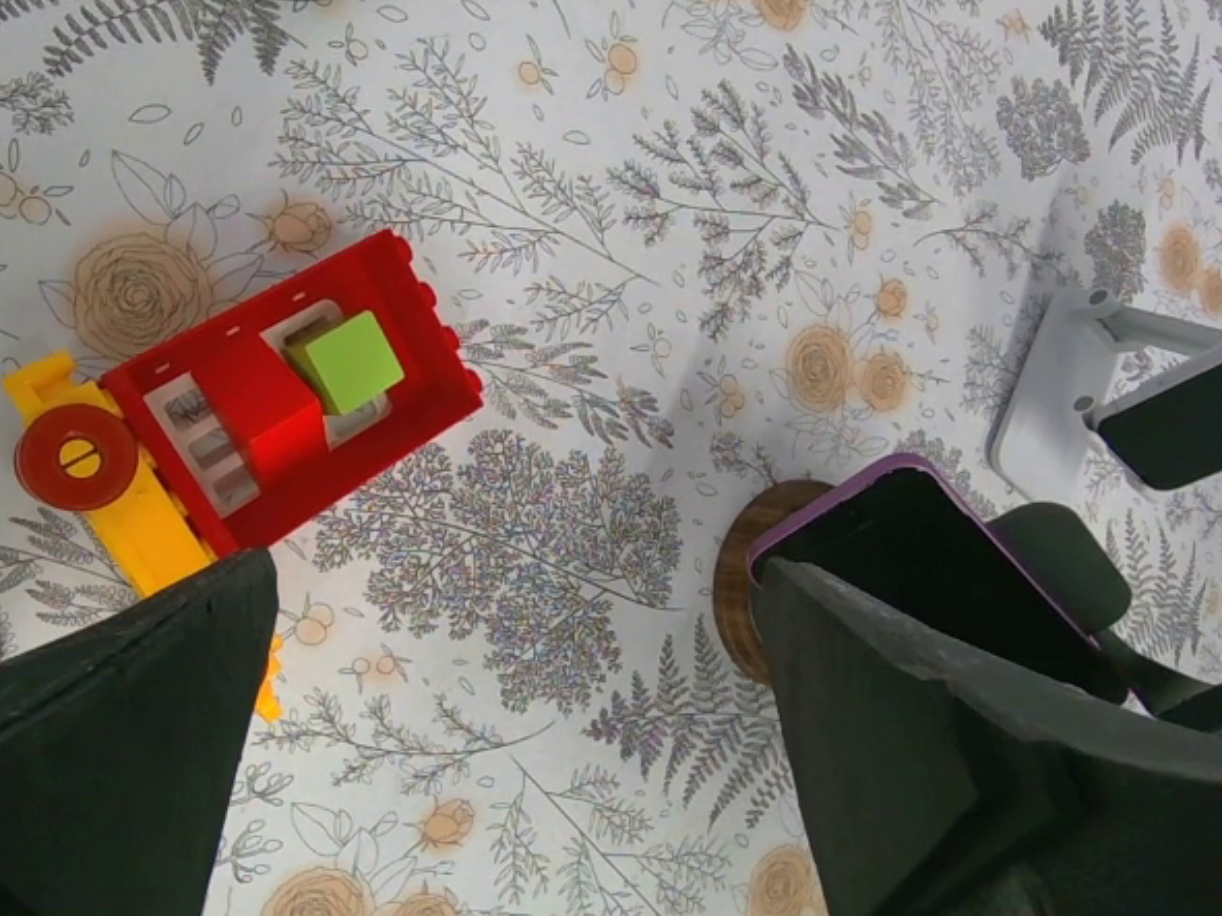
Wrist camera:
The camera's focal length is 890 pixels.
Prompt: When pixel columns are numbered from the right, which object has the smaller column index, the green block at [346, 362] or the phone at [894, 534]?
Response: the phone

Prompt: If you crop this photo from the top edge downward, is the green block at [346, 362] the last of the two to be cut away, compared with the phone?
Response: no

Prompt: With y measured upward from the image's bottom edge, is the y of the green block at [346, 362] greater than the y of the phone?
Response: yes

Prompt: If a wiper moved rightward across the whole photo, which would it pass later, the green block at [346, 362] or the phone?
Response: the phone

